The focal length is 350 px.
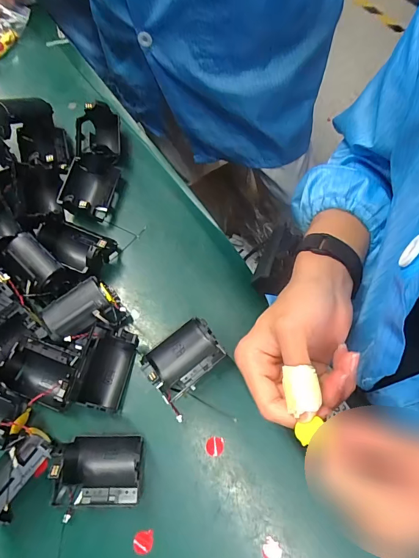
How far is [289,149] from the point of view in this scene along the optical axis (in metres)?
0.64

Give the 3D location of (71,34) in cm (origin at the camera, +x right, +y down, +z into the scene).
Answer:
(-30.2, -53.4, 77.2)

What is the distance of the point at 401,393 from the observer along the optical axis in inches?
11.97

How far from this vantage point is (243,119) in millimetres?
579

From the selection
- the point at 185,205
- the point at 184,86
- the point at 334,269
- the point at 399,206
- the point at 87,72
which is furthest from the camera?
the point at 184,86

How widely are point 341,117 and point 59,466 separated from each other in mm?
446

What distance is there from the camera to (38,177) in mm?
420

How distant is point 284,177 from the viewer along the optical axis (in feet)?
2.22

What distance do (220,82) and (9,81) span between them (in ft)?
1.01

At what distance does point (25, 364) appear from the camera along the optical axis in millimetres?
346

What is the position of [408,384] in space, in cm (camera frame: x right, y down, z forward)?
(16.8, 8.9, 29.8)

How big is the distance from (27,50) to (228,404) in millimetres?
584

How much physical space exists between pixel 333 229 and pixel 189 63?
13.63 inches

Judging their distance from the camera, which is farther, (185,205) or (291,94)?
(291,94)

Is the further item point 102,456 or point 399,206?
point 102,456

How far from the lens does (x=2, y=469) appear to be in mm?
286

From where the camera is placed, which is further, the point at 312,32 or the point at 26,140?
the point at 312,32

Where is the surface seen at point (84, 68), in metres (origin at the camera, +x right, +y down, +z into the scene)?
(-0.178, -0.300, 0.504)

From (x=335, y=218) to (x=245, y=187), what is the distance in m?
0.58

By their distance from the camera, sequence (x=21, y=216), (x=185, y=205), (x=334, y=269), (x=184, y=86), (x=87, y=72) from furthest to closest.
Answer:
(x=184, y=86)
(x=87, y=72)
(x=185, y=205)
(x=21, y=216)
(x=334, y=269)

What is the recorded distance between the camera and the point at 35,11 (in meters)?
0.56

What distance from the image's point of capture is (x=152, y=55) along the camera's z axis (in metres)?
0.54

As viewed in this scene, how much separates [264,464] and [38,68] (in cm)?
60.4
